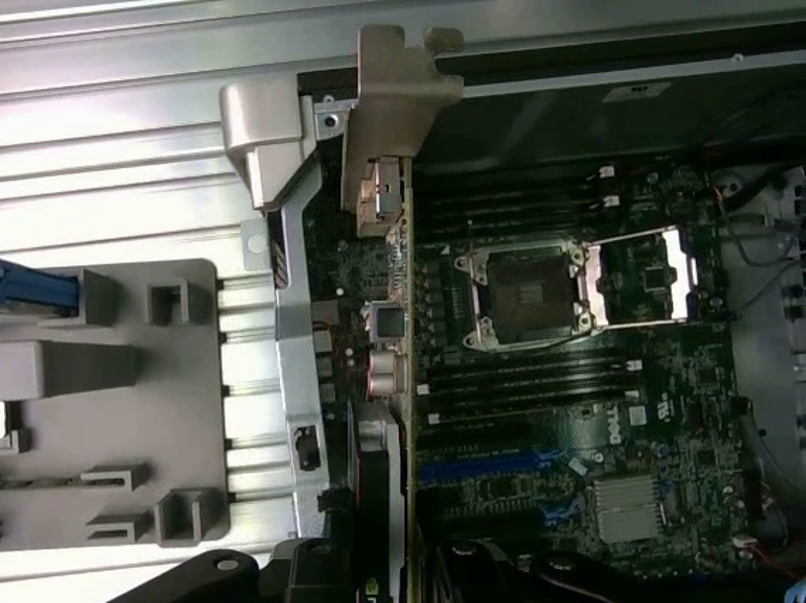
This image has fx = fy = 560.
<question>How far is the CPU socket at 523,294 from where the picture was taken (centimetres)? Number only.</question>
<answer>39.5</answer>
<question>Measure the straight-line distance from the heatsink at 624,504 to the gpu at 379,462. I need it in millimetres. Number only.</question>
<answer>319</answer>
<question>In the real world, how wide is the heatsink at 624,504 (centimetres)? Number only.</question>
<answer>4.2</answer>
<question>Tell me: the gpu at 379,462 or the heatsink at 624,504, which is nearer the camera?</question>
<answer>gpu</answer>
